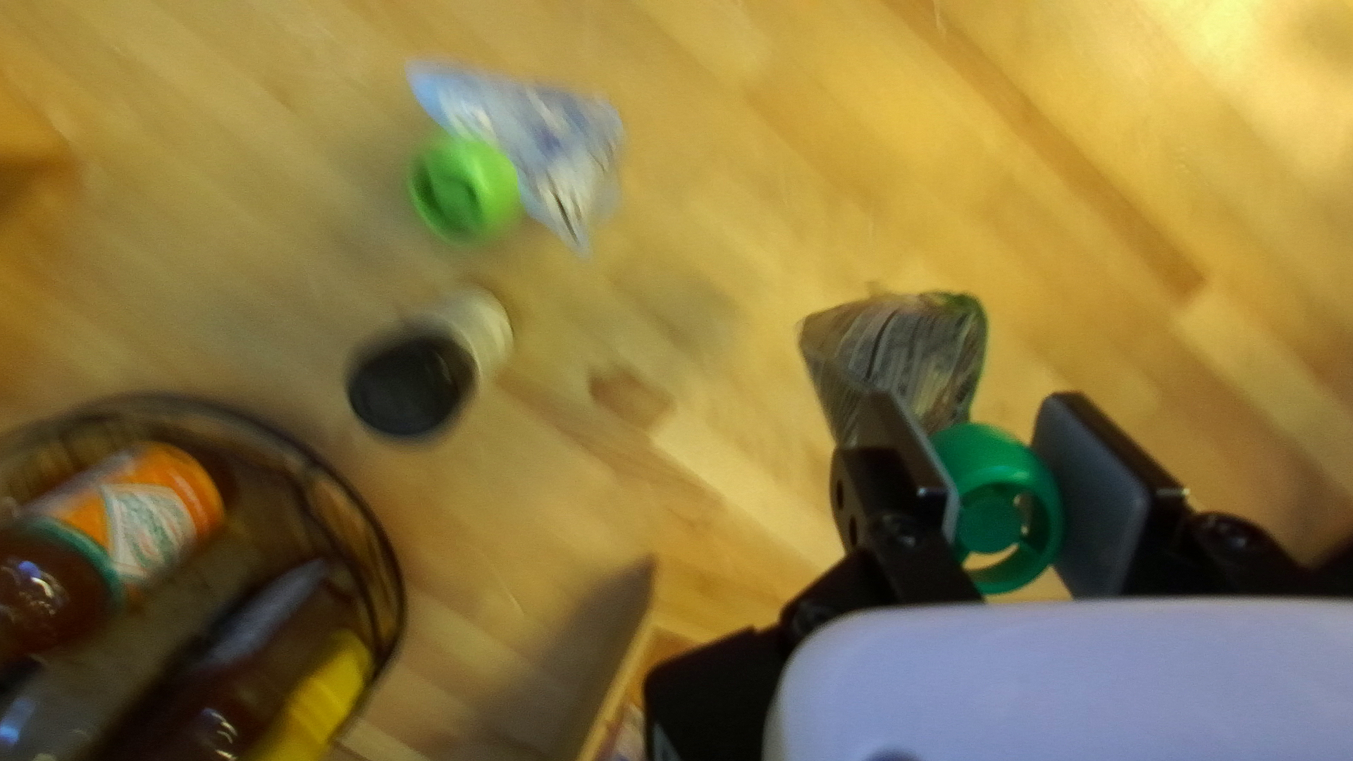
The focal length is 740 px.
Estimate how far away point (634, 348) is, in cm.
39.1
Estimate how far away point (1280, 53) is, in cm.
32.9
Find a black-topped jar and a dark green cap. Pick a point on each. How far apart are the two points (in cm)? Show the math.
Black-topped jar: at (411, 381), depth ≈ 28.5 cm
Dark green cap: at (975, 454), depth ≈ 15.0 cm
Offset across the image ≈ 16.3 cm
Depth offset = 28.5 − 15.0 = 13.5 cm
Straight-line distance = √(offset across the image² + depth offset²) = √(16.3² + 13.5²) = 21.2 cm
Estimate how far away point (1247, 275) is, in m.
0.365
